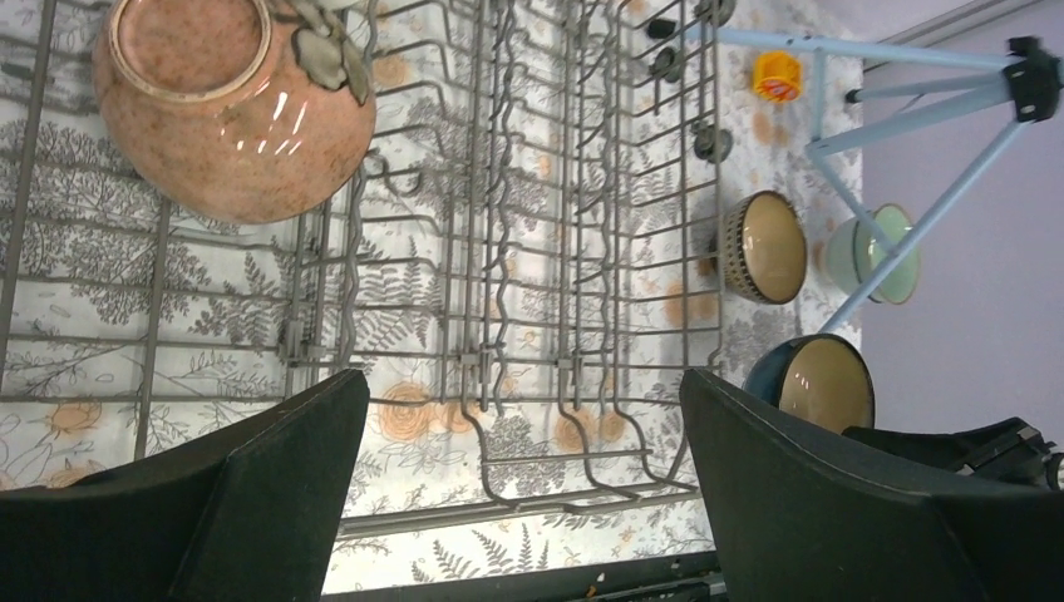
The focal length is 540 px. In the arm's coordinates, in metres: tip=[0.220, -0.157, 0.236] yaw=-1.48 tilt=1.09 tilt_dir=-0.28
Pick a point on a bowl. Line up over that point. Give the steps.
Bowl: at (811, 376)
Where the gripper would land: (318, 366)
Gap right in the image ≈ 0.350 m
Gap up in the image ≈ -0.008 m
Image right, in the arm's axes = (cos(yaw), sin(yaw)) = (cos(-1.48), sin(-1.48)) = (0.091, -0.996)
Image up, in the arm's axes = (-sin(yaw), cos(yaw)) = (0.996, 0.091)
Move = gap right × image right + gap up × image up = 0.350 × (0.091, -0.996) + (-0.008) × (0.996, 0.091) = (0.024, -0.349) m
New position = tip + move = (0.220, -0.157) + (0.024, -0.349) = (0.244, -0.506) m
Distance to move = √(0.024² + (-0.349)²) = 0.350 m
Lined up already (within 0.02 m)? 0.350 ≥ 0.02, so no
